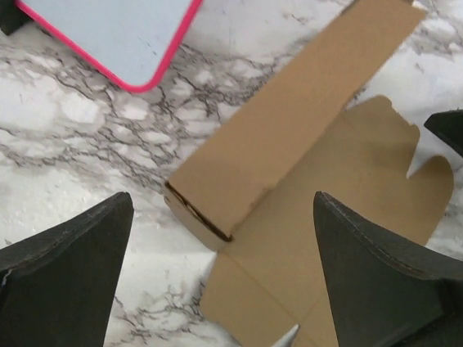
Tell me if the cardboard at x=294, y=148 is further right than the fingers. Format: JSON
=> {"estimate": true}
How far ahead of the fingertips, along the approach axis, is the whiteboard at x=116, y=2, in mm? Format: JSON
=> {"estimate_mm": 163}
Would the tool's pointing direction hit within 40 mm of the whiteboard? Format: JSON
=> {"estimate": false}
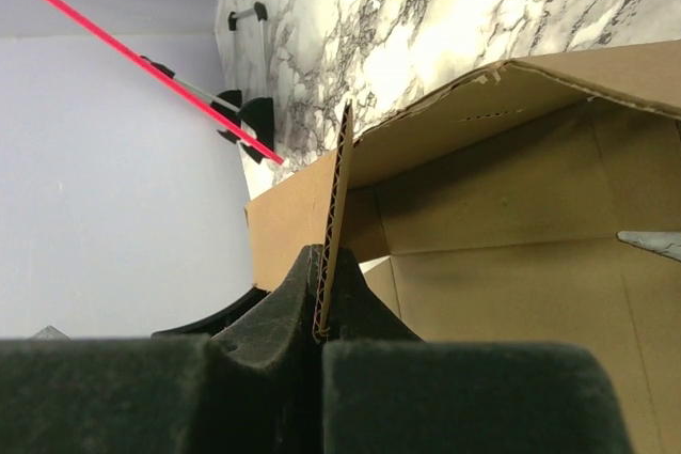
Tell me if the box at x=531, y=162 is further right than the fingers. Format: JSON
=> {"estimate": true}
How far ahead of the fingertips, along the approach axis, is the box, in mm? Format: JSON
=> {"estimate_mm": 48}
